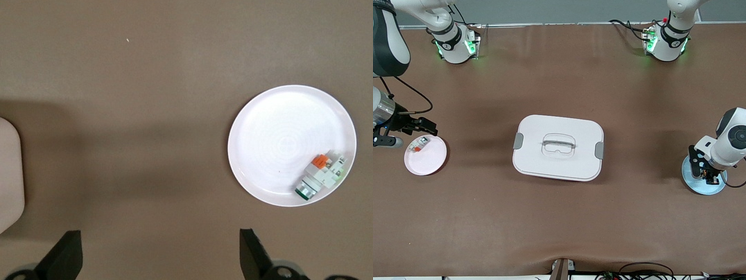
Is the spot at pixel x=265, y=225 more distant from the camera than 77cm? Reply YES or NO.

NO

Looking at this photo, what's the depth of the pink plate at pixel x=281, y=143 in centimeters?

42

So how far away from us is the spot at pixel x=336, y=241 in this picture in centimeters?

44

